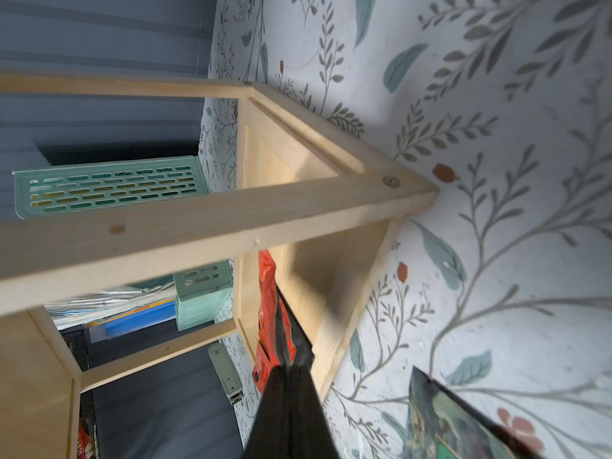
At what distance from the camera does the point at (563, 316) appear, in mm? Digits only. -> 88
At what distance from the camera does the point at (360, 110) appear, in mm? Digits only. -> 144
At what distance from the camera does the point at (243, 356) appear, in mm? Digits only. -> 480
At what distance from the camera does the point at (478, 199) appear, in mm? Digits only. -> 103
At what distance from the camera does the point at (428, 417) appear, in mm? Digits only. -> 137
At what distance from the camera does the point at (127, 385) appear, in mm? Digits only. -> 626
